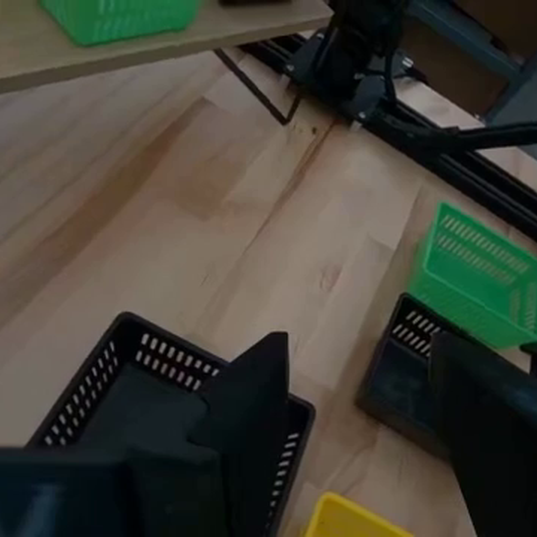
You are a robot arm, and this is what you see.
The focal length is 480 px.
If the robot picked up the black basket at pixel 136,345, which way would it have to carry it in the image to reach the green basket at pixel 97,21, down or up?
up
To get the green basket at pixel 97,21 to the horizontal middle of the wrist-camera image, which way does it need to be moved sideways?
right
From the camera's view, is my hand to the right of the black basket at pixel 136,345?
yes
